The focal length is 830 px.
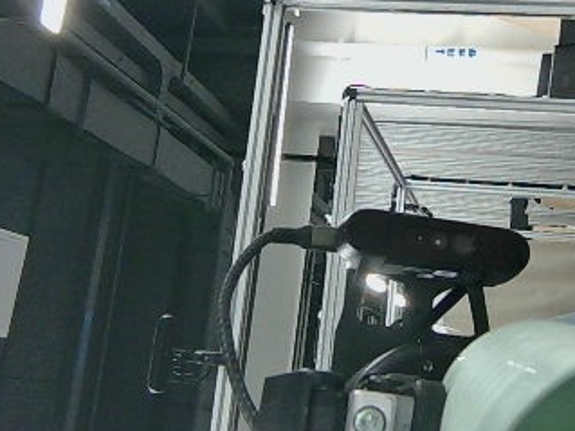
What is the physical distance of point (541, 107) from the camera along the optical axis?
7.194 ft

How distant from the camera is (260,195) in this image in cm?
147.5

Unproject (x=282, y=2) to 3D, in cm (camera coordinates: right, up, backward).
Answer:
(-1.1, 39.5, -152.9)

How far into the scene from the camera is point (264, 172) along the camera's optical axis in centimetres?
149.3

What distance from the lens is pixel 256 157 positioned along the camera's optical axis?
148.0 cm

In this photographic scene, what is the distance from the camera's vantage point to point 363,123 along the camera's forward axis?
2203 millimetres

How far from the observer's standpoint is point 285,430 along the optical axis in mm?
357

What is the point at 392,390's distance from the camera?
0.323 meters

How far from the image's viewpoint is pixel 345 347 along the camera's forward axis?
0.417 metres

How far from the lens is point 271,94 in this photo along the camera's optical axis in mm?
1513

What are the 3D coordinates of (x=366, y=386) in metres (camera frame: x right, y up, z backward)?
(0.032, -0.067, -0.335)

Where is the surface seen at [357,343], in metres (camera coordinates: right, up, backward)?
(0.035, -0.062, -0.412)
